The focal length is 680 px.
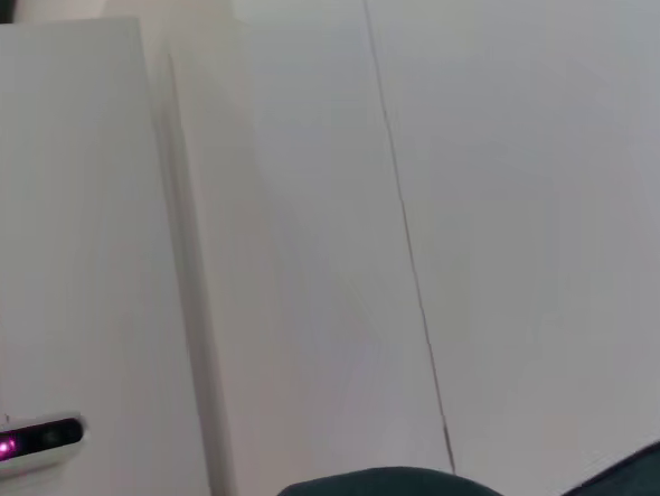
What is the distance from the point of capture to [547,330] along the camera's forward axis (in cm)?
57.4

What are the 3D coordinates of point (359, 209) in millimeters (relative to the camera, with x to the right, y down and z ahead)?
(35, -45, 791)

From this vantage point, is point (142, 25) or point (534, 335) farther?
point (142, 25)

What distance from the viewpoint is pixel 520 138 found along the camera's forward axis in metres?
0.571

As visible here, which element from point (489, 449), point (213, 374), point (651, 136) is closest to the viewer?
point (651, 136)

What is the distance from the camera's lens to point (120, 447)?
1.224 meters

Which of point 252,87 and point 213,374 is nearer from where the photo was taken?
point 252,87

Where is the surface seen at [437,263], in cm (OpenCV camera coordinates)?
(10.9, 1.6, 68.3)

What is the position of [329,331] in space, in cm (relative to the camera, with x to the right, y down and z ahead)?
(-0.1, 11.0, 88.3)

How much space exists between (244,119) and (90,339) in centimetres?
51.1

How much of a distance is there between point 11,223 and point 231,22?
542 millimetres

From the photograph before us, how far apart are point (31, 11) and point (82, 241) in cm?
142.4

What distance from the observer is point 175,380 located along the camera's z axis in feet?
4.154

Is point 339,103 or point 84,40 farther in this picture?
point 84,40

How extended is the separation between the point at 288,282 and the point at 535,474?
465 millimetres

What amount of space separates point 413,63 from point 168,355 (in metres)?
0.803

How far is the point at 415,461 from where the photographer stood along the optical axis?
0.747 m

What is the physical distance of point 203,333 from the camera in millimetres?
1291

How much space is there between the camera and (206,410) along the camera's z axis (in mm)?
1291

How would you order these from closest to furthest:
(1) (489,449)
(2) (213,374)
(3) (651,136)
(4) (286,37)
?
(3) (651,136), (1) (489,449), (4) (286,37), (2) (213,374)

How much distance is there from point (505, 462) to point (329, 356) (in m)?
0.311

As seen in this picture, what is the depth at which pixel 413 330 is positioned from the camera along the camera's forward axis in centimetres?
73.1

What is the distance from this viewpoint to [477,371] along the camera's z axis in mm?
652
